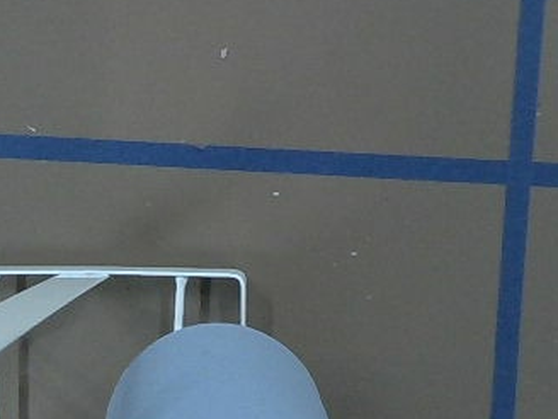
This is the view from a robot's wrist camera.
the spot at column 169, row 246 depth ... 0.333 metres
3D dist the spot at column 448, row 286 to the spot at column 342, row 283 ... 0.044 metres
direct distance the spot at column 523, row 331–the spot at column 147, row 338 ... 0.158 metres
